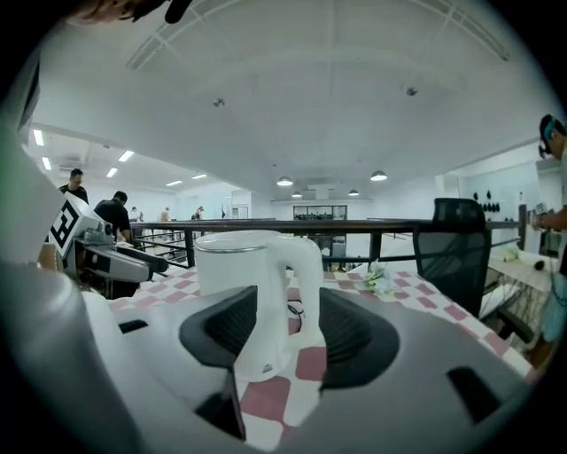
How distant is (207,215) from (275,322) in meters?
6.75

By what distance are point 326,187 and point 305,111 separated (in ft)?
13.68

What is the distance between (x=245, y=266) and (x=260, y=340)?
114 mm

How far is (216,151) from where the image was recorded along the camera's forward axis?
2.99 metres

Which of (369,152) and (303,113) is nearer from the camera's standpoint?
(303,113)

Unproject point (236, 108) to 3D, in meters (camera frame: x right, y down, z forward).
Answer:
(-1.051, -2.560, 2.294)

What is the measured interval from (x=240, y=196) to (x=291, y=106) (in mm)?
4134

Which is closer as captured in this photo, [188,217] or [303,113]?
[303,113]

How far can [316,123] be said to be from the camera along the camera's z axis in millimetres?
2927

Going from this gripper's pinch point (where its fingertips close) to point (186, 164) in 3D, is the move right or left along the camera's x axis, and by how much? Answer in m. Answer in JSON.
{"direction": "left", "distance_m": 2.193}

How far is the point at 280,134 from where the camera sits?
10.953ft

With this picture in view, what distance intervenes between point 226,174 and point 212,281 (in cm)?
425.0

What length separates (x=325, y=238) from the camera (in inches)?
318.40

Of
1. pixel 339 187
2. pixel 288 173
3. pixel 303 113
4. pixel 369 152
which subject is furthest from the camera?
pixel 339 187

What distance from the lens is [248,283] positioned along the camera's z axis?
0.15 metres

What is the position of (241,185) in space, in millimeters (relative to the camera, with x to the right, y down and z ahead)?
(-1578, -1431, 4628)

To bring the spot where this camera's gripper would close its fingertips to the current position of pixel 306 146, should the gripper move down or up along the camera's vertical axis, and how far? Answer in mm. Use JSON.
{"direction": "up", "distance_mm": 2589}

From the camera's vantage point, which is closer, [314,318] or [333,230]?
[314,318]

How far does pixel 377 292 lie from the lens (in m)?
0.39

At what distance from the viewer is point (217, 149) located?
2.98 metres

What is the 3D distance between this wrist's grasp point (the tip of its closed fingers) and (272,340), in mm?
125

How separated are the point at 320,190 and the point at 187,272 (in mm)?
6516

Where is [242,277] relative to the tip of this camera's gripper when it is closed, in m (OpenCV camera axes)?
(-0.043, 0.009, 0.042)

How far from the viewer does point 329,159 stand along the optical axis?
182.67 inches

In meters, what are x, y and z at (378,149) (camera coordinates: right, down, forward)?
(3.160, -2.550, 3.603)

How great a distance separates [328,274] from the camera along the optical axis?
0.61m

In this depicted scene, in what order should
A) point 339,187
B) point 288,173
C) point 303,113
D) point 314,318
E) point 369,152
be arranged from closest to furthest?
point 314,318, point 303,113, point 369,152, point 288,173, point 339,187
